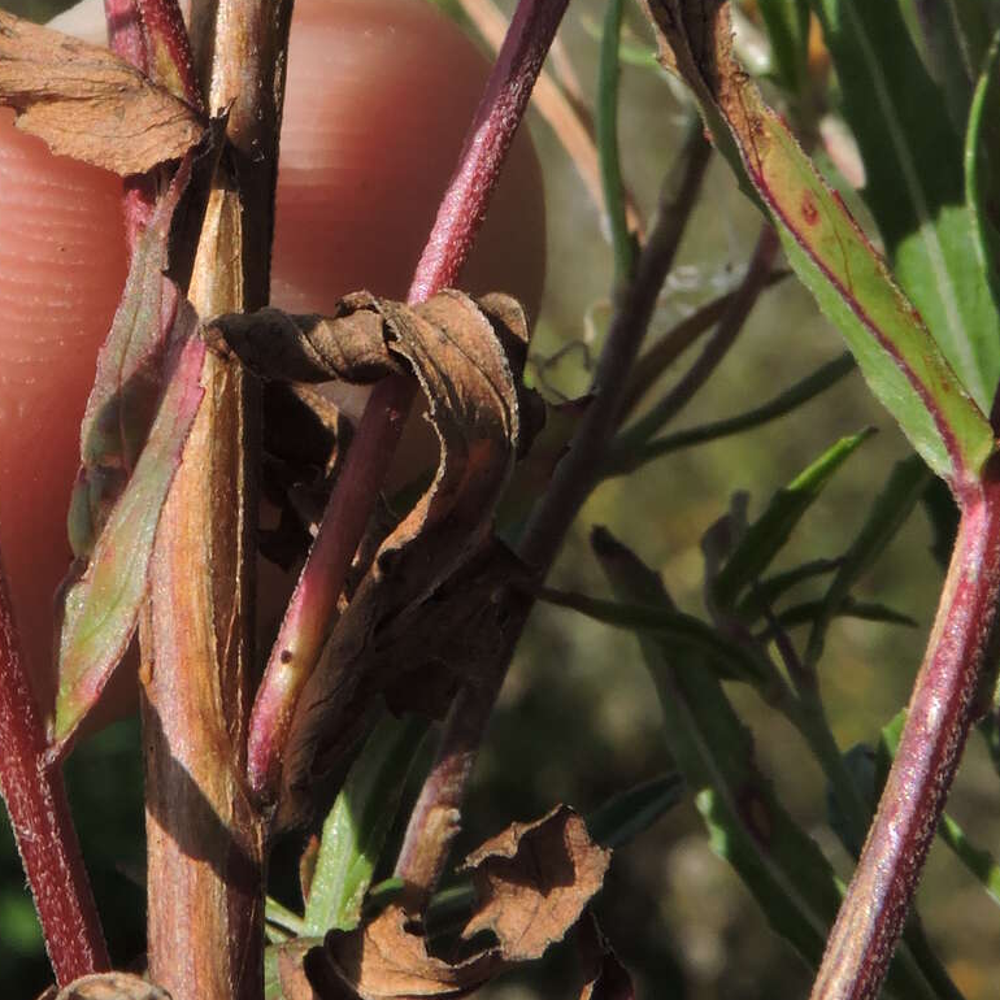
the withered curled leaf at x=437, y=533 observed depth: 12.2 cm
